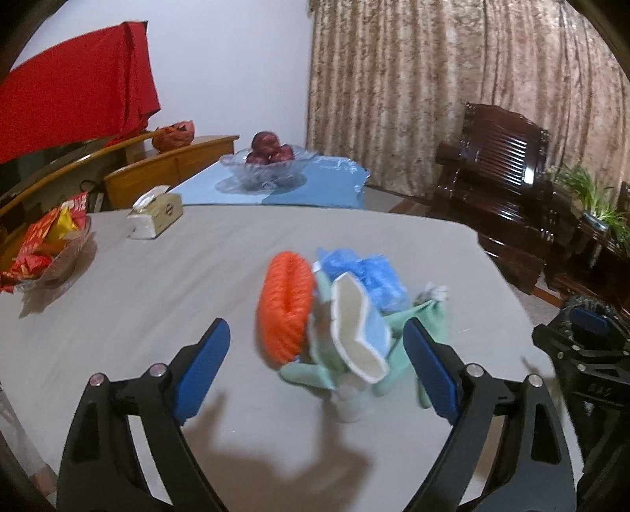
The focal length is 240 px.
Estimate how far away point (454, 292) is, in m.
0.307
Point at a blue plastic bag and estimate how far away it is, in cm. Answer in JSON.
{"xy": [388, 294], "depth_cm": 24.7}
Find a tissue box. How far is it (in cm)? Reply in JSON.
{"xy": [152, 217], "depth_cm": 38.7}
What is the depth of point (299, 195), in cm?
57.7
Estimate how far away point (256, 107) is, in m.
1.702
